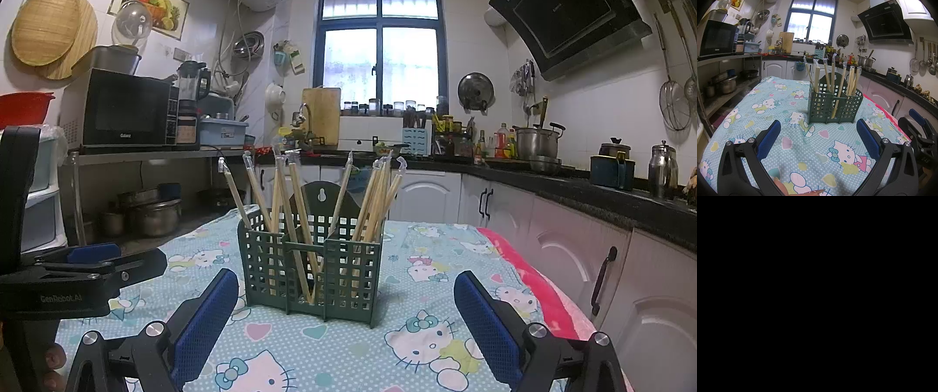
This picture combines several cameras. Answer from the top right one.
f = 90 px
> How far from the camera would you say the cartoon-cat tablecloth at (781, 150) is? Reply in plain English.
Maybe 17.6cm.
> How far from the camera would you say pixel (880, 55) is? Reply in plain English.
Maybe 114.7cm.
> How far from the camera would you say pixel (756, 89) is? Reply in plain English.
Maybe 46.0cm.
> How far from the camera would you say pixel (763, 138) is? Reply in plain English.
Maybe 6.5cm.
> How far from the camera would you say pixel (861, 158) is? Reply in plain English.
Maybe 17.6cm.
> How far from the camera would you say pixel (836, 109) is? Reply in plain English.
Maybe 30.0cm.
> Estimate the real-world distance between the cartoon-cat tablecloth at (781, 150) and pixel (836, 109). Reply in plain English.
About 21.0cm, straight-line.
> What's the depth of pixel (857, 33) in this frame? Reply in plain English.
It's 168.5cm away.
